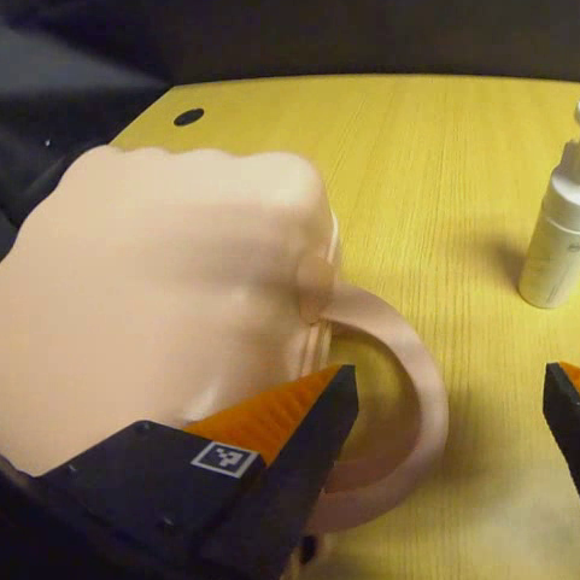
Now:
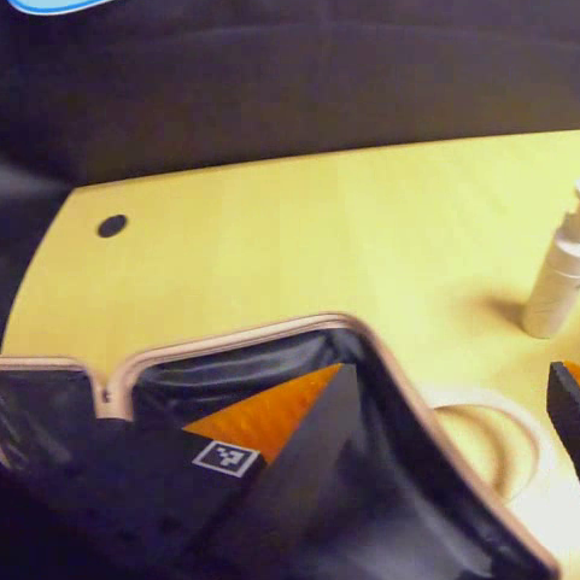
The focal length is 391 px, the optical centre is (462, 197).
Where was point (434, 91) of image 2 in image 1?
[518, 23]
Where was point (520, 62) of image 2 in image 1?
out of view
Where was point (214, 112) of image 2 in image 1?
[290, 28]
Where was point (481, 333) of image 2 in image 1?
[465, 279]
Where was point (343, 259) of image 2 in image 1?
[365, 173]
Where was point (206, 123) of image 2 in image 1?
[284, 38]
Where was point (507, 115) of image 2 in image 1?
out of view
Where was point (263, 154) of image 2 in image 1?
[338, 72]
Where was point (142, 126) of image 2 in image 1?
[226, 38]
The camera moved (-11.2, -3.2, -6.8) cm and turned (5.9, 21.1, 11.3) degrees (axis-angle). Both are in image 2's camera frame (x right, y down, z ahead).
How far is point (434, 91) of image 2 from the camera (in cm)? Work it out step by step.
Same point in image 1: (518, 23)
Lens distortion: too large to triangulate
Depth by eye ≈ 55.7 cm
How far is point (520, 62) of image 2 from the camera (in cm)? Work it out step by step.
Same point in image 1: out of view, so can't triangulate
Depth by eye ≈ 58.4 cm
